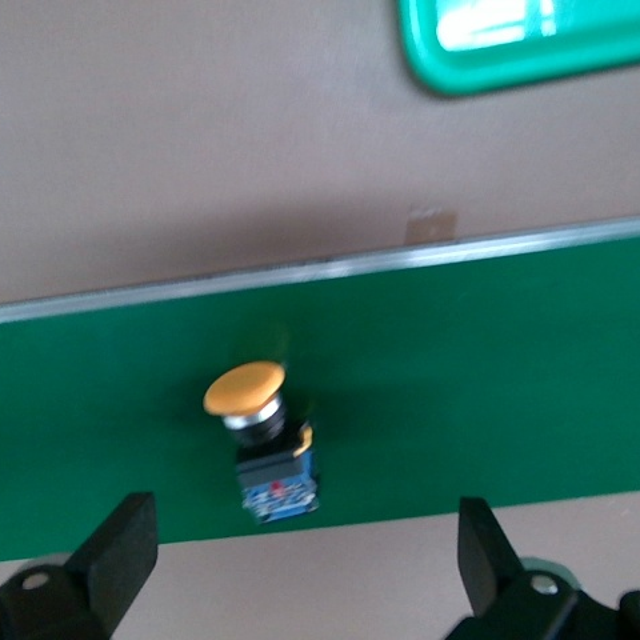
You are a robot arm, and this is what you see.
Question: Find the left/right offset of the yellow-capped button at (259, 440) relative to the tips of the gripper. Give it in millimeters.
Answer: My estimate is 30 millimeters left.

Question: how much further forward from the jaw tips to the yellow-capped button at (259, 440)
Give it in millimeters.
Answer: 86 millimeters.

